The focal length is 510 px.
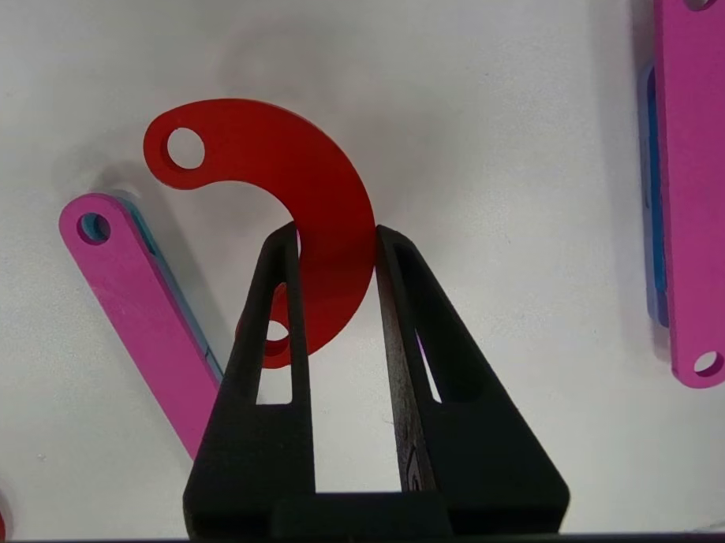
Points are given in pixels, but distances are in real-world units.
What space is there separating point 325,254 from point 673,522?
0.195 m

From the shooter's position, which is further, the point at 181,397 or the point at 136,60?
the point at 181,397

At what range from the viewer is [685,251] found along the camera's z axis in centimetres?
15.9

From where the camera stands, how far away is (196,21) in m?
0.129

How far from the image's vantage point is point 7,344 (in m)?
0.155

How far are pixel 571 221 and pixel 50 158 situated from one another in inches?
6.17

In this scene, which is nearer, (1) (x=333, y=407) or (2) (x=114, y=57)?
(2) (x=114, y=57)

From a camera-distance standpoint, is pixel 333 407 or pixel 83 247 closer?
pixel 83 247

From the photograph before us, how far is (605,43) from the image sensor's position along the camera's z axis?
0.145 m

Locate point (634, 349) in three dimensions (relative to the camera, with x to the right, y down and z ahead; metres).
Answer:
(0.092, 0.027, 0.186)

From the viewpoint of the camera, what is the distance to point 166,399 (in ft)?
0.518

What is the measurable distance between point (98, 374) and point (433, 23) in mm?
151

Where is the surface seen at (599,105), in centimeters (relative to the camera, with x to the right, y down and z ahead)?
(6.6, -4.7, 15.2)

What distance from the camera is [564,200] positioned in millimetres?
162

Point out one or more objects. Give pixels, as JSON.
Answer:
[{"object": "red half-ring", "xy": [307, 198]}]

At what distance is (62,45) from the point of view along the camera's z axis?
126 mm

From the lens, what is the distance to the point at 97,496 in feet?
0.602

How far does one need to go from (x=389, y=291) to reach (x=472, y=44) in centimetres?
7.8
